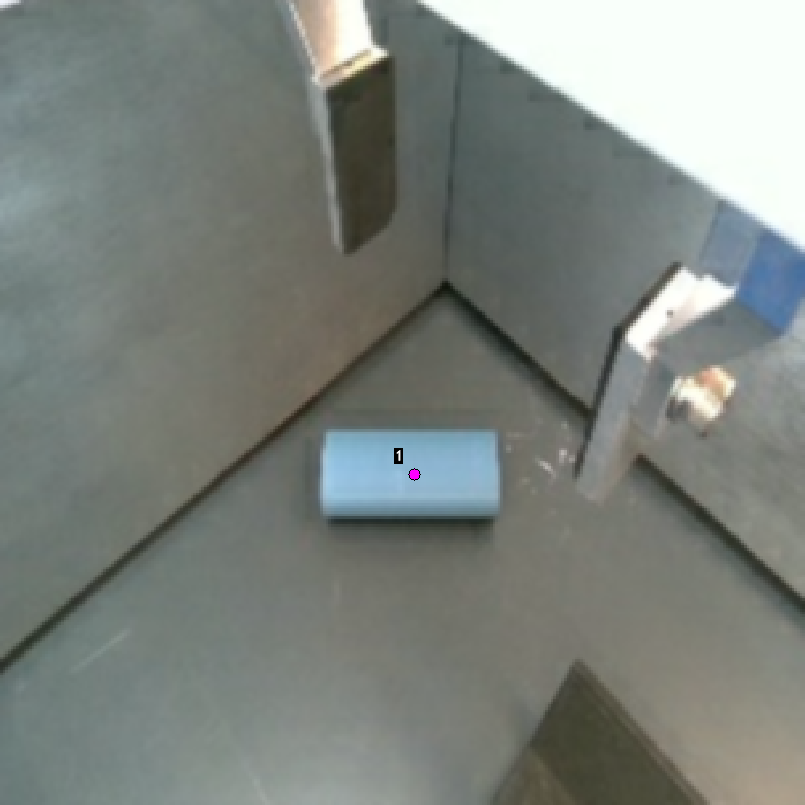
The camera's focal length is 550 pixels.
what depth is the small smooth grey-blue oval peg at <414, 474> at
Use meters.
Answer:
0.307 metres
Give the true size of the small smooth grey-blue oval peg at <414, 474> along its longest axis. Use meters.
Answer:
0.100 metres
